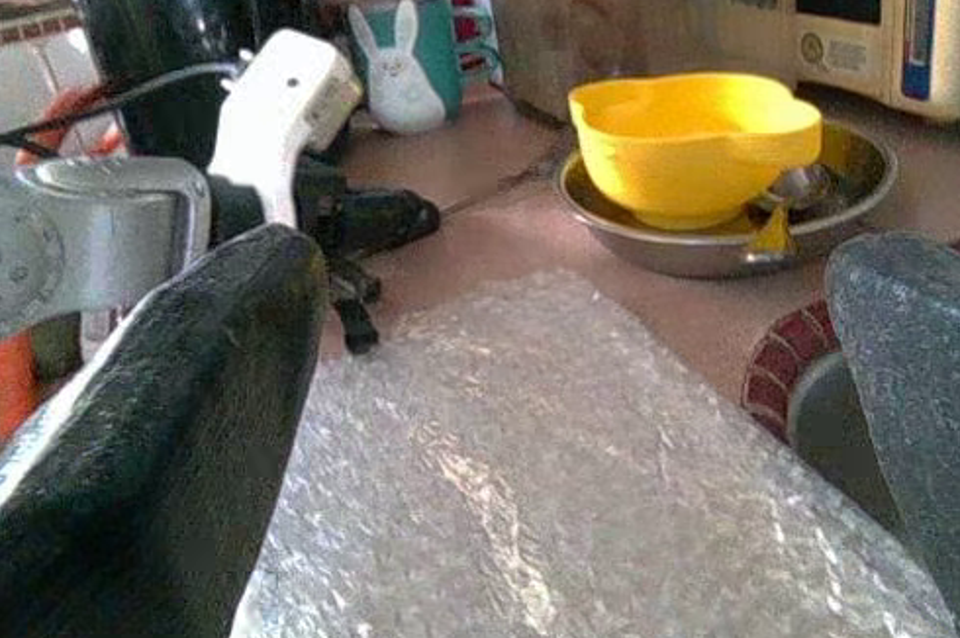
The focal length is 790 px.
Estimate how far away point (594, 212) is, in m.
0.396
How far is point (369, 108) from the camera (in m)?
0.597
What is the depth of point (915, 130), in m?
0.450
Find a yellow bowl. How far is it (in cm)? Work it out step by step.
Location: (682, 147)
Edges: (584, 160), (819, 141)
Span in pixels = √((819 − 584)² + (160 − 141)²) = 236 px
Real span ≈ 11.1 cm
Distance = focal length × real span ÷ span in pixels = 790 × 11.1 ÷ 236 = 37.2 cm
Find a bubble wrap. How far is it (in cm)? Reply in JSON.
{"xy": [526, 509], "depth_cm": 22.9}
